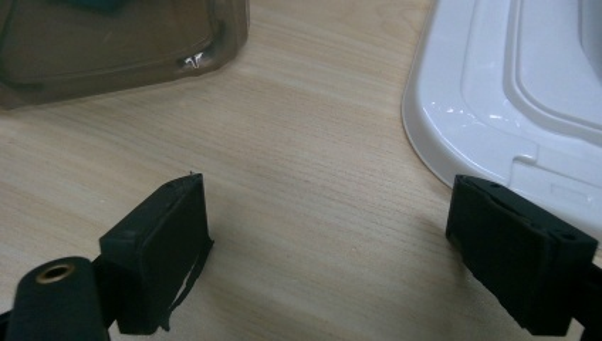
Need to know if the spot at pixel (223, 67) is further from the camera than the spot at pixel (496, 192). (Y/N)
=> Y
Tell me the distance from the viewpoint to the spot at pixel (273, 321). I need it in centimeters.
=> 9.2 cm
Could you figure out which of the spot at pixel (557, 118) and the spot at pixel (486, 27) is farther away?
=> the spot at pixel (486, 27)
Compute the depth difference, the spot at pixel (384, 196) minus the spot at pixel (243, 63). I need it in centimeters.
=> -3.2 cm
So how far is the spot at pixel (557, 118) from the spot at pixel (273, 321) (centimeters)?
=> 12.3 cm
